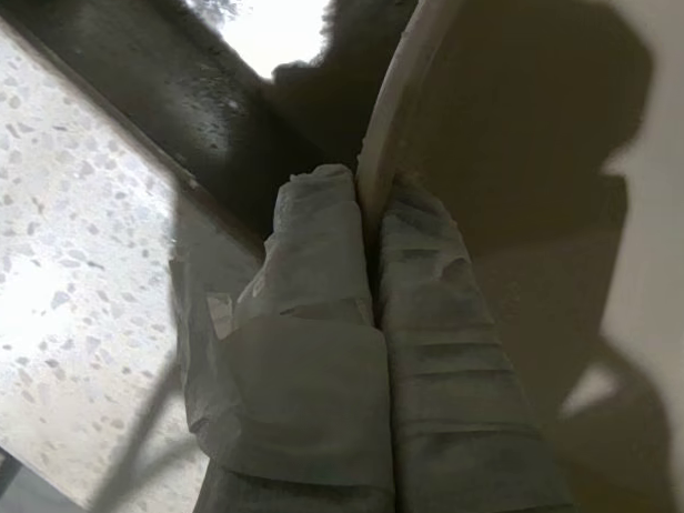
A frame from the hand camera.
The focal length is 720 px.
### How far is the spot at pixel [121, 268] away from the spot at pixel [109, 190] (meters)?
0.021 meters

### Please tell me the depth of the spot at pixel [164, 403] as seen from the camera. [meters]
0.197 meters

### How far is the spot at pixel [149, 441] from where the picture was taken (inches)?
7.9 inches

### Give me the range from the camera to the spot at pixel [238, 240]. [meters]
0.181 meters

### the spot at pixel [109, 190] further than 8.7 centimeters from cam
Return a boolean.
true

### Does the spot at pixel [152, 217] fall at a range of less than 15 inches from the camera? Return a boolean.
true

